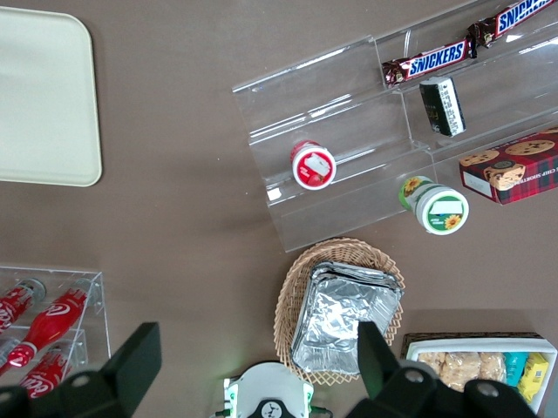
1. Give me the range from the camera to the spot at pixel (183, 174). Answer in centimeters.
58.8 centimeters
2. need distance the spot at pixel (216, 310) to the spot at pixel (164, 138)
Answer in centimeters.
33.6 centimeters
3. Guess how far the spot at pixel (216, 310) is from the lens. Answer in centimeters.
67.1 centimeters
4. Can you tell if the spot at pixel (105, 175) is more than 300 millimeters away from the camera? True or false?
true
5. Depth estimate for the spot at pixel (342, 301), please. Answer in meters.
0.578 meters
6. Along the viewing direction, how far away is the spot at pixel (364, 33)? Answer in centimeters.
53.2 centimeters
